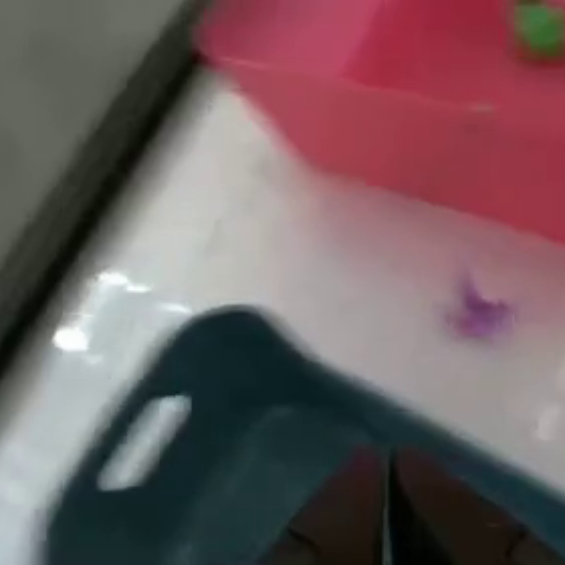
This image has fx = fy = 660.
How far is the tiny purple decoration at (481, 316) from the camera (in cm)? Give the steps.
Actual size ~ 1.9 cm
Endpoints: (460, 301), (502, 332)
Size in the image = sqrt((502 - 460)**2 + (332 - 301)**2) = 52 px
Distance from the camera = focal length * actual size / size in the image = 660 * 1.9 / 52 = 24.1 cm
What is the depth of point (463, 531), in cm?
7.4
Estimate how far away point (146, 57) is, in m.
0.32
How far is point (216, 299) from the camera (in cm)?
26.9
